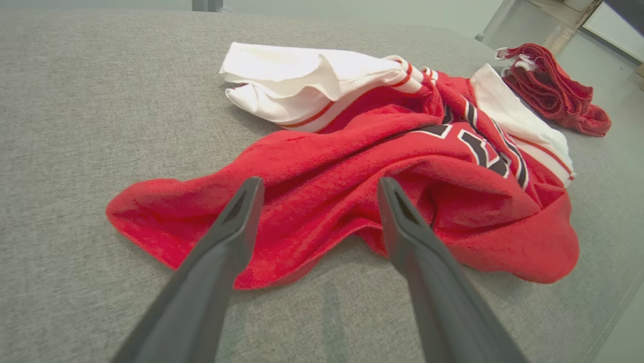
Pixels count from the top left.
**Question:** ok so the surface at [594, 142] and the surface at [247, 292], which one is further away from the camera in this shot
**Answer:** The surface at [594, 142]

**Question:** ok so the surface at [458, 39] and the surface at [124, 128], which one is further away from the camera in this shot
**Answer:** The surface at [458, 39]

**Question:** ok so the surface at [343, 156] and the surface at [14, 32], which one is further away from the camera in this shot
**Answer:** The surface at [14, 32]

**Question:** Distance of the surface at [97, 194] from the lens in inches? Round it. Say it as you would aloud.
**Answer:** Six inches

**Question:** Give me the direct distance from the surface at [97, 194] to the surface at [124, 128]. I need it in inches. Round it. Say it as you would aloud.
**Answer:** Two inches

